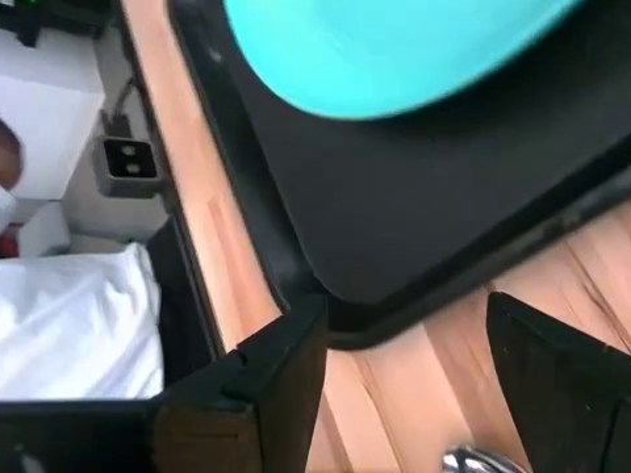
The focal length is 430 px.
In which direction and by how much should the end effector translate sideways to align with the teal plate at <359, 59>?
Close to 1.8 centimeters left.
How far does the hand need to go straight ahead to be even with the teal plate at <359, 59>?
Around 14.9 centimeters forward.
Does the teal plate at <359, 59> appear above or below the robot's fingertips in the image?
The teal plate at <359, 59> appears above the robot's fingertips in the image.
